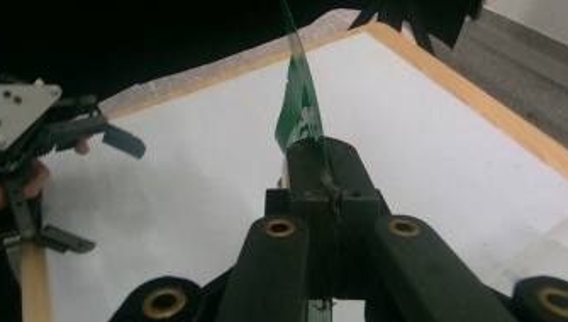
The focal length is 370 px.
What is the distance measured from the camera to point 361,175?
0.090 meters

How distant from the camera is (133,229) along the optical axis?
0.375 metres

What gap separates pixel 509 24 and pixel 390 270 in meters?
1.928

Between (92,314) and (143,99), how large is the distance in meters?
1.313

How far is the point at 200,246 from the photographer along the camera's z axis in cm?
35.9

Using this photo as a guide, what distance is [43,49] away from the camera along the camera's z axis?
0.914 metres

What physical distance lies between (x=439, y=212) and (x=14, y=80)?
38.7 cm

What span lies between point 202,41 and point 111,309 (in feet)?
3.248

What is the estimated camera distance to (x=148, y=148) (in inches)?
17.41

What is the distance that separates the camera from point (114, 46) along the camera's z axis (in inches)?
39.71

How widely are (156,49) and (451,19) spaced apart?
1019 millimetres

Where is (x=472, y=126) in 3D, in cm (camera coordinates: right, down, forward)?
(23.0, -4.3, 44.5)

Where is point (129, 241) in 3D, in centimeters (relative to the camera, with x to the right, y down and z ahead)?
(-15.2, 7.9, 36.7)

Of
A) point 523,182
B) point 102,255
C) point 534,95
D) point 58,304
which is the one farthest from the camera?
point 534,95

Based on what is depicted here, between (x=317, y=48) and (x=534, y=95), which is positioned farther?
(x=534, y=95)

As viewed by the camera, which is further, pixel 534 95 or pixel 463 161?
pixel 534 95

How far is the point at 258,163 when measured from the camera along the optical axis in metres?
0.421

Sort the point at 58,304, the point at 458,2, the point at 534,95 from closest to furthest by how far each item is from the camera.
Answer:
the point at 58,304, the point at 458,2, the point at 534,95

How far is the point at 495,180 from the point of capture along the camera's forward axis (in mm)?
394

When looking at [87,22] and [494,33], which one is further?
[494,33]

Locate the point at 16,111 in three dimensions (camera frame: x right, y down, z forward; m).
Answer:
(-0.190, -0.036, 0.259)

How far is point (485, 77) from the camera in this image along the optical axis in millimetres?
1465

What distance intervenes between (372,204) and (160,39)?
1.129 metres
